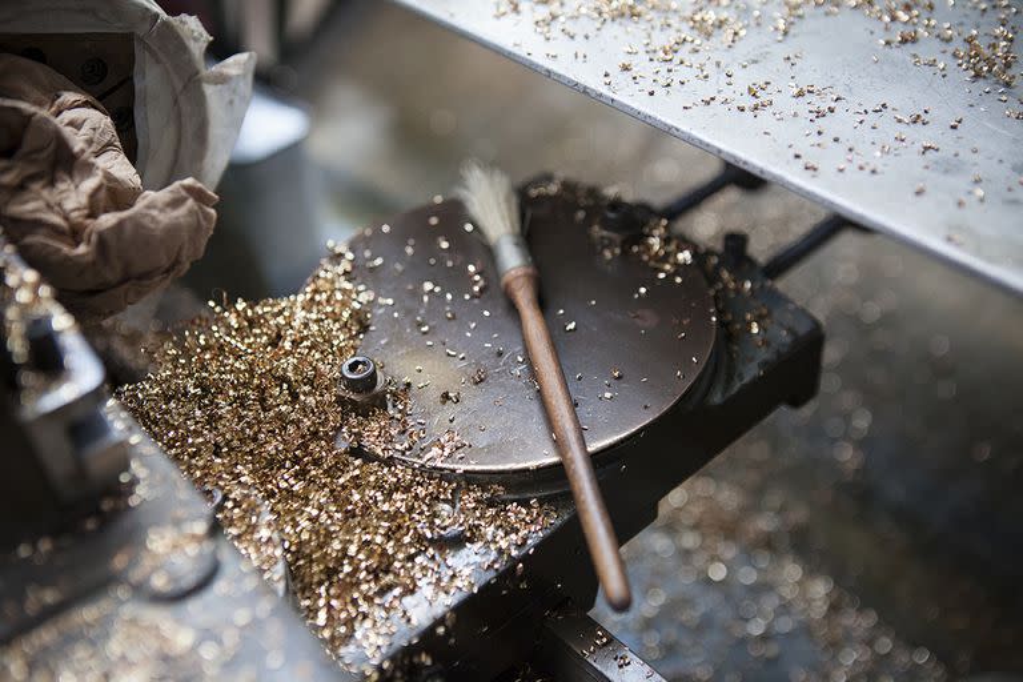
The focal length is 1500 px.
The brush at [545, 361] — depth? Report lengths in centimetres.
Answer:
About 68.8 cm from the camera.
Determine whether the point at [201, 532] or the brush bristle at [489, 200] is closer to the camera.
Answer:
The point at [201, 532] is nearer.
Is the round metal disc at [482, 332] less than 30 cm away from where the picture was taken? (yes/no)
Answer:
No.
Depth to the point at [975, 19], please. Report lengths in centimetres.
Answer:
Somewhere near 79.2 cm.
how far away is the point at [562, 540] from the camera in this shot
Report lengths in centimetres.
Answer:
66.8 cm, roughly.
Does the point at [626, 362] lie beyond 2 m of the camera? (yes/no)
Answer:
No.
